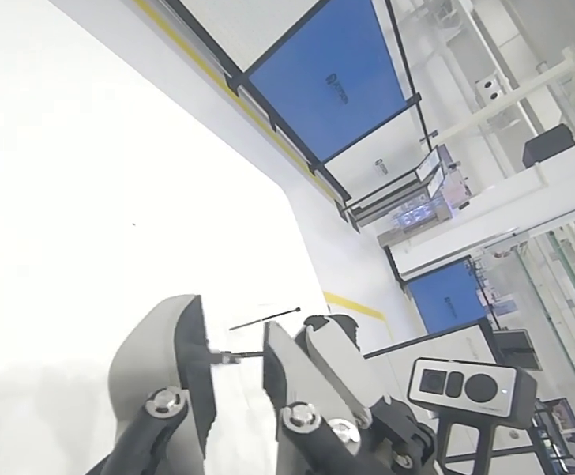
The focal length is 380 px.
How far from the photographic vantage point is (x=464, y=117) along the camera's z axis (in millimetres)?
4286

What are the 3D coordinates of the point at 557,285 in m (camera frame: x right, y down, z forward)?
(2.832, 0.547, 4.161)

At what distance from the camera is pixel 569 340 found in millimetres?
4021

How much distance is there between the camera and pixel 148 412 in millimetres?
77

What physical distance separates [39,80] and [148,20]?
2047 mm

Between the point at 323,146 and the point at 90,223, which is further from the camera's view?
the point at 323,146

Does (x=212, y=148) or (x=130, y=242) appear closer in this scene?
(x=130, y=242)

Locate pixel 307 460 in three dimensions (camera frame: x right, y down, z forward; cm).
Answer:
(0.5, 4.8, 7.1)

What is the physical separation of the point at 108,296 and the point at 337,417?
215 millimetres

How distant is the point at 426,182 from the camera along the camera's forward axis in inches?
144.58

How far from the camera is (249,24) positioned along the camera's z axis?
239.0 cm

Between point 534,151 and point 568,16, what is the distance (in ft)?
4.462

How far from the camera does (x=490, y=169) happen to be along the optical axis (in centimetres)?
420.6

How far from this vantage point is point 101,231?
273mm

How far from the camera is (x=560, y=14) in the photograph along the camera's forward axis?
165.69 inches

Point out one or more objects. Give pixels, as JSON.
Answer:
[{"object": "zip tie", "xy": [264, 319]}]

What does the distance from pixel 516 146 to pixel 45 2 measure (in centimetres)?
458.7
